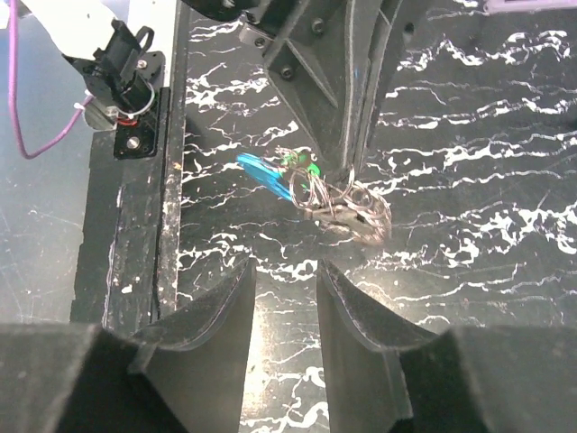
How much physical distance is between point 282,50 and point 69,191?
0.50 m

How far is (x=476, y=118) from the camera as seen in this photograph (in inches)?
19.19

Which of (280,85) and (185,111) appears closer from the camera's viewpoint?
(280,85)

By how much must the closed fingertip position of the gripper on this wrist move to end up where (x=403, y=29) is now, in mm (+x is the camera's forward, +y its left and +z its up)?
(24, -58, 114)

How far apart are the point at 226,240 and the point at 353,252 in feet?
0.57

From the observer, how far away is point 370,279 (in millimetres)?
445

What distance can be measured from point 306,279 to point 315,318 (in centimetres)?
5.1

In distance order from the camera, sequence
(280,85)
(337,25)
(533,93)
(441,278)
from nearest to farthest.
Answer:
(337,25) → (280,85) → (441,278) → (533,93)

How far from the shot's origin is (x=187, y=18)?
2.042 feet

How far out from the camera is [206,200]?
510 mm

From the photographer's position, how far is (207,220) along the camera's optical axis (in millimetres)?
501

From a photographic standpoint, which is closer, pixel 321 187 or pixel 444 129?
pixel 321 187

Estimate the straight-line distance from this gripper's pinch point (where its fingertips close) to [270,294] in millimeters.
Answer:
319

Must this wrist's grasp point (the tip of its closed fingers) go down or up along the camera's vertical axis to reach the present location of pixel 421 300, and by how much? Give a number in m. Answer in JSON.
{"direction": "down", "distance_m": 0.078}

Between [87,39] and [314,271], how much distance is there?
0.40m

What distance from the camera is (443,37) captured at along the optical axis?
0.53 meters

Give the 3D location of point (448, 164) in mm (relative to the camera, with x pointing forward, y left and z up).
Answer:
(474, -215, 75)

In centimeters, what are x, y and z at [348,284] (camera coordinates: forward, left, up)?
(11.1, -1.9, -2.0)

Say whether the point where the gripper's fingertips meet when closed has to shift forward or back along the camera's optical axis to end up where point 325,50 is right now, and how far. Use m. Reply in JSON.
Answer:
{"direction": "forward", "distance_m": 0.029}

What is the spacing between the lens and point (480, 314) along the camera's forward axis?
0.41 meters

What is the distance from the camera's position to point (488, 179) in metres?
0.46

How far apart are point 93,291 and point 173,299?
12.1 centimetres

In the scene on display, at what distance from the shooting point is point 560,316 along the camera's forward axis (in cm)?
40.2

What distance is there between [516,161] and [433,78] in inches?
6.54

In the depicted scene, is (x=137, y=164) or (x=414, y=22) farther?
(x=137, y=164)

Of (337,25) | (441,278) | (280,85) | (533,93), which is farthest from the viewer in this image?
(533,93)

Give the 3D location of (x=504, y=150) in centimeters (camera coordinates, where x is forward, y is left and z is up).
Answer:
(46.9, -28.8, 9.3)
